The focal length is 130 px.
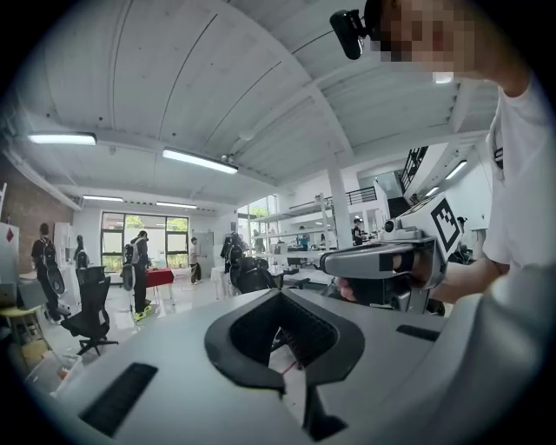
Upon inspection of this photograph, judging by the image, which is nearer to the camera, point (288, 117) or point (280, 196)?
point (288, 117)

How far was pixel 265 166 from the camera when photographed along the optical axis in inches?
107.41

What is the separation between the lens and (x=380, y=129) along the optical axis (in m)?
1.585

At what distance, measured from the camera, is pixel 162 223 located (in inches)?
157.81

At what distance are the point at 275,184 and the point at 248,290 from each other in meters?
2.708

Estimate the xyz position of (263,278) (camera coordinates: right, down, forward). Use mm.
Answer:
(-164, 700, 1531)

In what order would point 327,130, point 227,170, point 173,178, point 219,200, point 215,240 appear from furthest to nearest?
point 215,240, point 219,200, point 173,178, point 227,170, point 327,130

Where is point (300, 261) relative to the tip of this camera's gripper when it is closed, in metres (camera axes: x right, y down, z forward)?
(0.517, 0.844, 2.772)

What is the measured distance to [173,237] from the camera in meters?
4.259

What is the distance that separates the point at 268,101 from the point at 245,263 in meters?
1.956

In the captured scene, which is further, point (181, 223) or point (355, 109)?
point (181, 223)

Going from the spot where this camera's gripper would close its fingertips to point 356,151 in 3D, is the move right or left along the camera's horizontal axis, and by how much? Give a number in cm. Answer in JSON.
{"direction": "right", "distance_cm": 148.4}

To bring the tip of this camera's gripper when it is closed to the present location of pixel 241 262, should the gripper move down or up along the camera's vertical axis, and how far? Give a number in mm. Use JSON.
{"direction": "down", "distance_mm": 394}

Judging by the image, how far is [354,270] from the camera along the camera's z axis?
11.9 centimetres

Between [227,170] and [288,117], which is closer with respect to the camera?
[288,117]

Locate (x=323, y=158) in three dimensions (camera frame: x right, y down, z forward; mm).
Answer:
(990, -1346, 2542)

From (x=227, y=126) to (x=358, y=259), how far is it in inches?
84.70

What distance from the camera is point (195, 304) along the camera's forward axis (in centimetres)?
232.9

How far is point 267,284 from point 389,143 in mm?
3008

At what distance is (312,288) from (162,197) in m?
4.463

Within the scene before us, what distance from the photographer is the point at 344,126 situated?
5.349ft

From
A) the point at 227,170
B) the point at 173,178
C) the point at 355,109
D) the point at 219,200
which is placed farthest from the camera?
the point at 219,200

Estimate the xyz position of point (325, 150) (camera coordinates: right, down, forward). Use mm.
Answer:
(940, -1385, 2285)

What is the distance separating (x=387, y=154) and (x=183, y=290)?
569.8 centimetres

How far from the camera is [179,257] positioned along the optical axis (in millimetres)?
4289

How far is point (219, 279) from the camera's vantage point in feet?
8.112

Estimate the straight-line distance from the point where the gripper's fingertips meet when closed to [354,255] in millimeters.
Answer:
75
